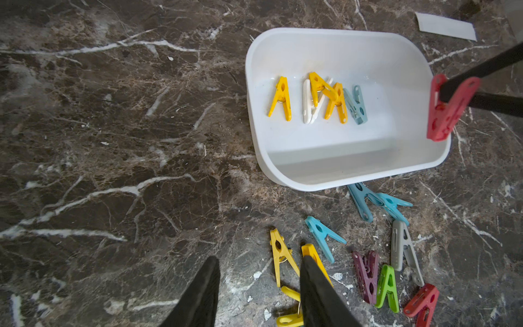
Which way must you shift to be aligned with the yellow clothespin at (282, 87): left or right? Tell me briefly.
I'd say right.

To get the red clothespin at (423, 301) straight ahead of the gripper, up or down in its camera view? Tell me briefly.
Down, as the camera sees it.

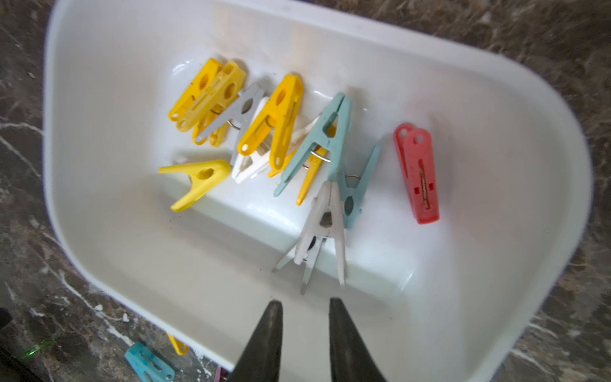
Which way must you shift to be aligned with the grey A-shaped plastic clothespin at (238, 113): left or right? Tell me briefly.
I'd say left.

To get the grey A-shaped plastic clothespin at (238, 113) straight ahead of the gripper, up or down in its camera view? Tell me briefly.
Up, as the camera sees it.

